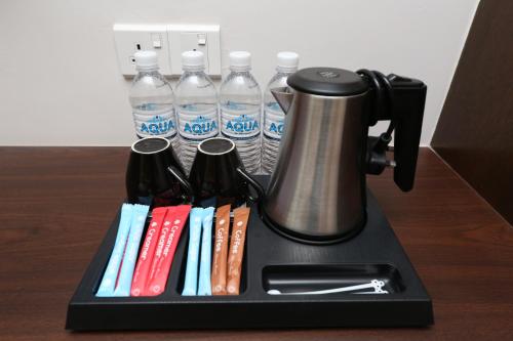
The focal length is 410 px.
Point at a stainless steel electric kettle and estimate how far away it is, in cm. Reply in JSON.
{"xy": [340, 150], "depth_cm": 43.7}
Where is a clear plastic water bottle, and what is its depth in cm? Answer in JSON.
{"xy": [242, 110], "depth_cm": 58.2}
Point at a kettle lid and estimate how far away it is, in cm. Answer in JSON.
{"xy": [327, 82], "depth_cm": 41.5}
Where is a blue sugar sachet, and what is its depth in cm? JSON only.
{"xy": [116, 253], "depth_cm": 45.4}
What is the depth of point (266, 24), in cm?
67.1
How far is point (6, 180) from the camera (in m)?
0.646
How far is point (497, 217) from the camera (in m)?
0.576
